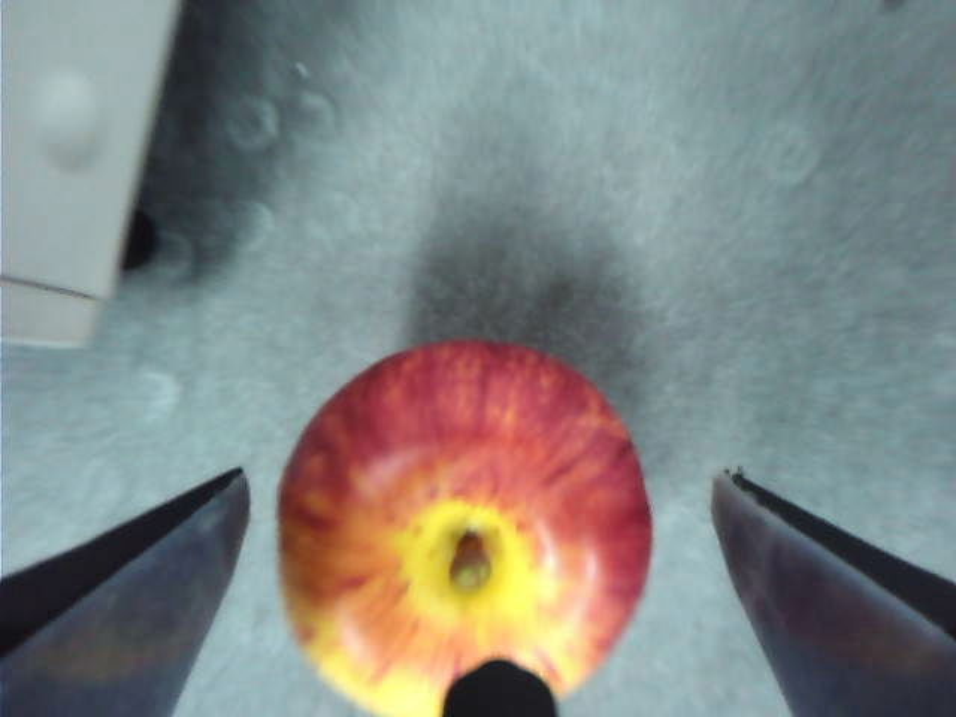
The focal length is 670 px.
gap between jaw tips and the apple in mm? roughly 20 mm
